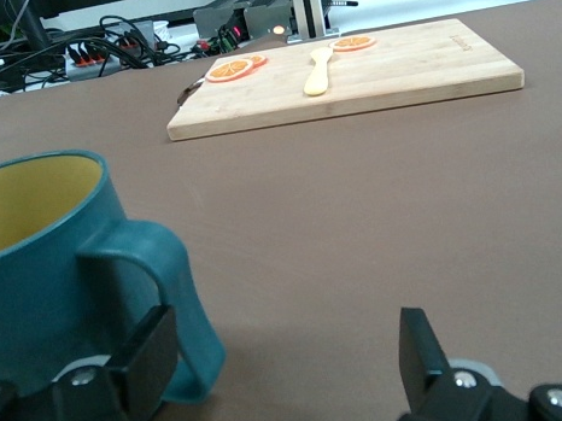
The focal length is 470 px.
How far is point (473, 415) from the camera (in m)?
0.10
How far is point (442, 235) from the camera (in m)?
0.26
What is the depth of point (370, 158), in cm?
35.1
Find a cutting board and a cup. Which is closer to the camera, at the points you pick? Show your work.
Cutting board: pixel (426, 62), depth ≈ 47.8 cm
Cup: pixel (42, 276), depth ≈ 13.8 cm
Depths: 13.8 < 47.8
Closer to the camera: cup
